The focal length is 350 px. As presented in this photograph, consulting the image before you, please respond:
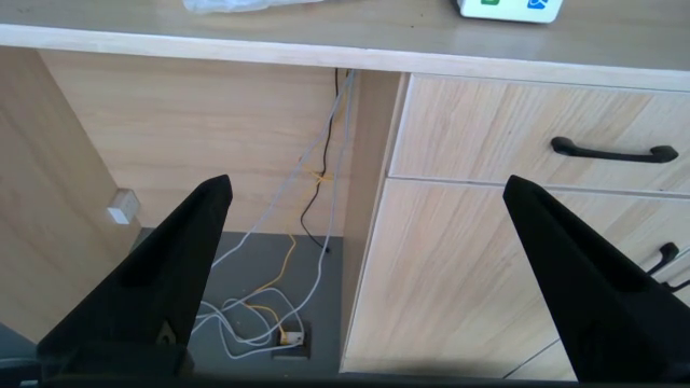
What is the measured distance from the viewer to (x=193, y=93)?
950 millimetres

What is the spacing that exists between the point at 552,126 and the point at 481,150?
0.055 meters

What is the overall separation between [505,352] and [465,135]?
63.0cm

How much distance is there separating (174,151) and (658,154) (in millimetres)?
1149

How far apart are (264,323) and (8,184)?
2.549ft

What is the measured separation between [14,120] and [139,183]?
0.419 m

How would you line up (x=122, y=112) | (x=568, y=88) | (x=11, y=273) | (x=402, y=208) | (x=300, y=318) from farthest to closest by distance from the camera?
(x=300, y=318) → (x=122, y=112) → (x=11, y=273) → (x=402, y=208) → (x=568, y=88)

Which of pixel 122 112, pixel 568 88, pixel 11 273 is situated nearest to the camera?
pixel 568 88

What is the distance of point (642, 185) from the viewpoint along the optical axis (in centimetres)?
33.4

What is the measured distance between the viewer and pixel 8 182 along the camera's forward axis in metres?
0.824

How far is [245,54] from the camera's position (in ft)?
0.862

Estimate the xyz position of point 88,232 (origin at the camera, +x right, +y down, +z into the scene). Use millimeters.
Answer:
(-812, 81, 1091)

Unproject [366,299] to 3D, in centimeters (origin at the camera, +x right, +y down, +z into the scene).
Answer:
(2.4, 15.0, 57.5)

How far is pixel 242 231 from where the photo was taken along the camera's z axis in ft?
4.608

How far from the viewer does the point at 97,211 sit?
112.0 cm

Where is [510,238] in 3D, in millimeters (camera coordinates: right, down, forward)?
(185, 38, 417)

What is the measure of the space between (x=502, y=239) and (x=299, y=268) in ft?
3.241

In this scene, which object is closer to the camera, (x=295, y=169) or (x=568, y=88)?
(x=568, y=88)

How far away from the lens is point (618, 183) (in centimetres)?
33.4

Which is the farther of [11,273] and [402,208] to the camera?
[11,273]

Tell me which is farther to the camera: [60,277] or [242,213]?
[242,213]

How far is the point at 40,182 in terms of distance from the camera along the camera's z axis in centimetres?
90.6

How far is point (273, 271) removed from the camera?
1302 millimetres
